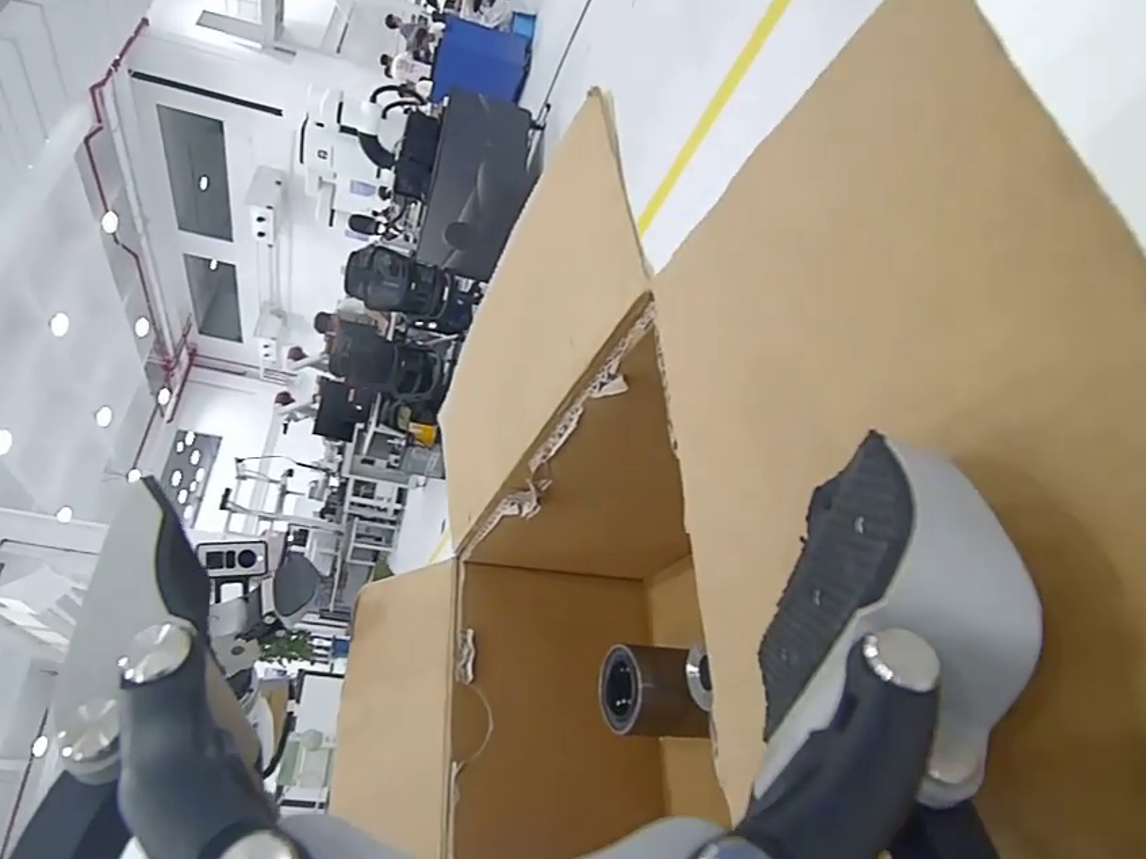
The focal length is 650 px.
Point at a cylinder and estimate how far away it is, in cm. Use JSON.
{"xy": [644, 683], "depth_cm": 35.6}
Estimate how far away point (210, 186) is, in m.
6.930
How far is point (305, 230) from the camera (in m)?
6.452
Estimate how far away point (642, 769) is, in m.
0.439
